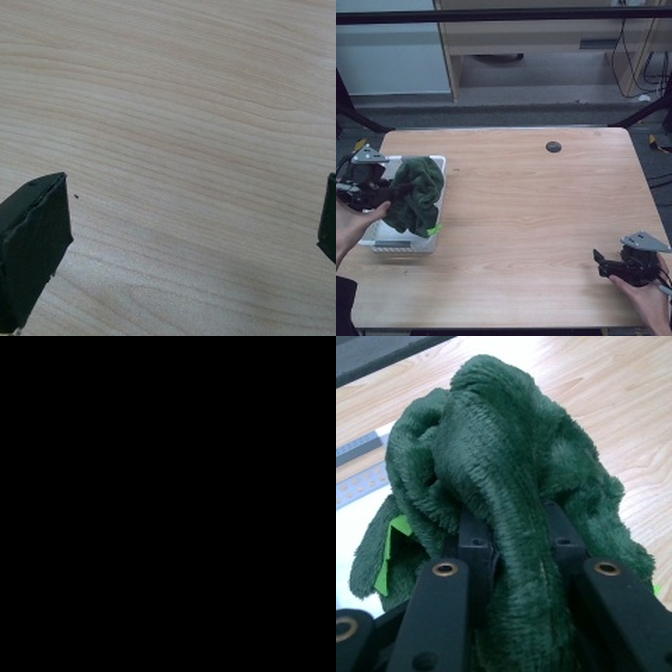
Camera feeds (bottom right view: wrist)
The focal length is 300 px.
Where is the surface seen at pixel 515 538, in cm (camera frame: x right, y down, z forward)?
(0.3, 0.8, 7.4)

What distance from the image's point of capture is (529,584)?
72 millimetres

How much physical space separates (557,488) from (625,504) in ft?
0.916

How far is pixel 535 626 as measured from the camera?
0.072m

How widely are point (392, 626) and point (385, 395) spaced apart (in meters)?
0.428

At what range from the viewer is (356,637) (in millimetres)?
53

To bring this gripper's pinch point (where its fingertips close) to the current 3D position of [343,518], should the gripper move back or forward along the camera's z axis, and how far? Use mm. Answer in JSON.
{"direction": "forward", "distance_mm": 218}

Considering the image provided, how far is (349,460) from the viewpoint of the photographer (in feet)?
0.972

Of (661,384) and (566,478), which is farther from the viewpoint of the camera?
(661,384)

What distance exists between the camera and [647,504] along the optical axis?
0.358 meters

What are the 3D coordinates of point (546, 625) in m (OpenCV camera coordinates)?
(0.010, 0.029, 0.072)

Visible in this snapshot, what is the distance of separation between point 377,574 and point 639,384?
1.500 feet

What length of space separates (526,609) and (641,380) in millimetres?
466

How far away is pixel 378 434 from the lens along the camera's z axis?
29.8cm

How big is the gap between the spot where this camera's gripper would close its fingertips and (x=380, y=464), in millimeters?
254

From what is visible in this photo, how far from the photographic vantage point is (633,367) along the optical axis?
18.09 inches

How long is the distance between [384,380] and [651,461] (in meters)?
0.384

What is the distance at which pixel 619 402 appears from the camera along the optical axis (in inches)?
16.84

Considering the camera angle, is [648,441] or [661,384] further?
[661,384]

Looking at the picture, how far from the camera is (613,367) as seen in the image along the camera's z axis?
1.505 ft

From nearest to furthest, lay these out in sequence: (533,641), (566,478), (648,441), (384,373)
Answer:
(533,641), (566,478), (648,441), (384,373)

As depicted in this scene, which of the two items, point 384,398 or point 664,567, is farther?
point 384,398

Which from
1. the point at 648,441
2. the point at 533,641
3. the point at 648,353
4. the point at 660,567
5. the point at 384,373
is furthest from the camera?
the point at 648,353

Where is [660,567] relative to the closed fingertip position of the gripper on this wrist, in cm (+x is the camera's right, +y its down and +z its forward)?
(16.0, 5.8, 21.2)

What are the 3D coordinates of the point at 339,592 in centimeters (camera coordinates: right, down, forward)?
(-16.9, 9.1, 29.6)

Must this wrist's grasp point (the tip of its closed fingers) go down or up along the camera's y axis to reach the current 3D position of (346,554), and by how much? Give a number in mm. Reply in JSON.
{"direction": "down", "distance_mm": 48}
